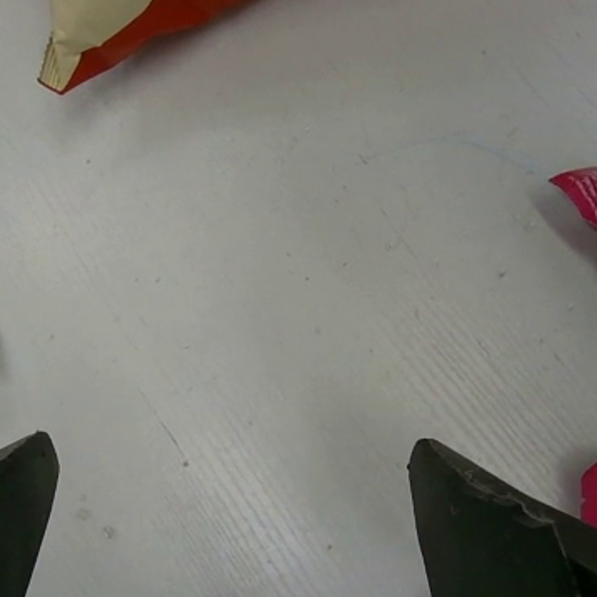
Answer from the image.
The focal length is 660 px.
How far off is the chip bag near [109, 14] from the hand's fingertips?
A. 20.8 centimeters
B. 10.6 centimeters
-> A
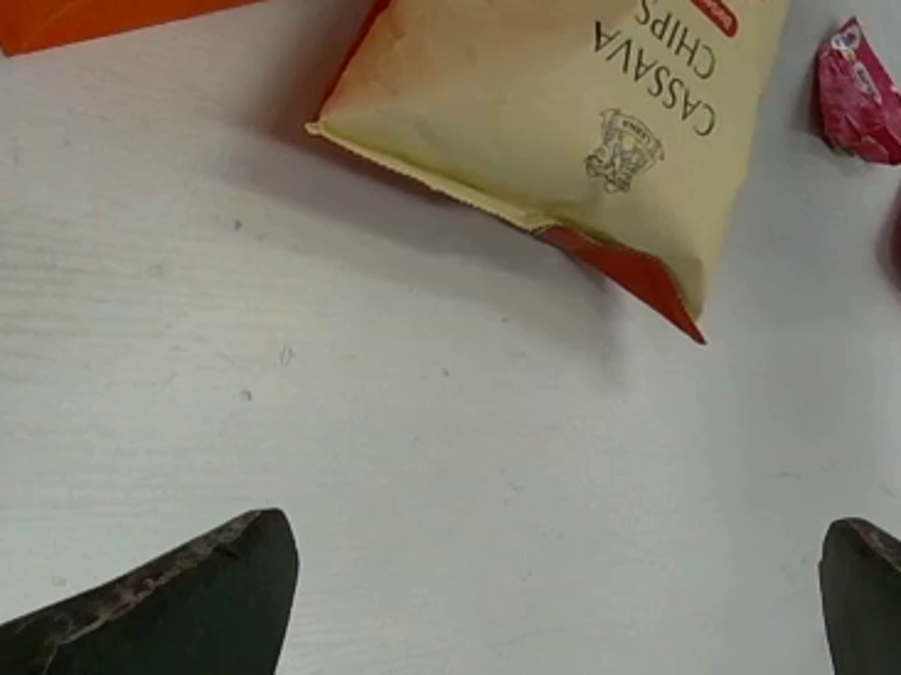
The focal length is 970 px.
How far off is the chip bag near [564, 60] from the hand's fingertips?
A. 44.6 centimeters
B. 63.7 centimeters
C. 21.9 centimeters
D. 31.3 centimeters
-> C
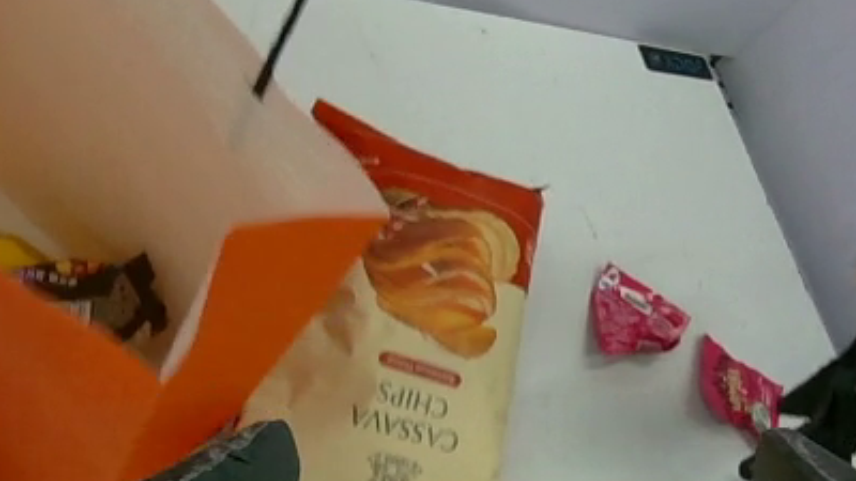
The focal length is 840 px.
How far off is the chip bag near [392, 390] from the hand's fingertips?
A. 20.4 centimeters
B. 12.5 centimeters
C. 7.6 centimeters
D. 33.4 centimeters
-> D
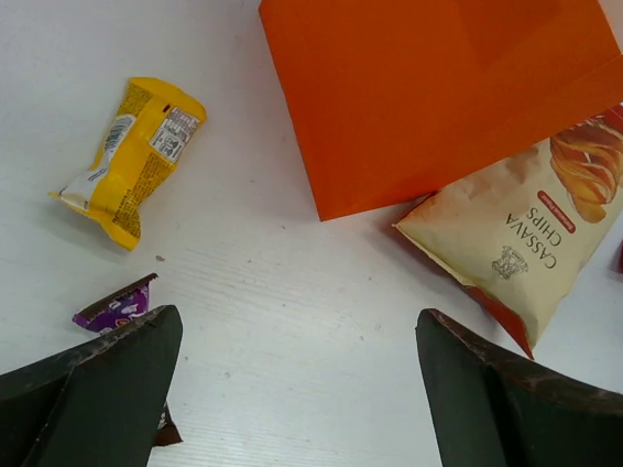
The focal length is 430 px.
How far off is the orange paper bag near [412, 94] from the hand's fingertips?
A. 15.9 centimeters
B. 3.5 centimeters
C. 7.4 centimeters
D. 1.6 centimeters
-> A
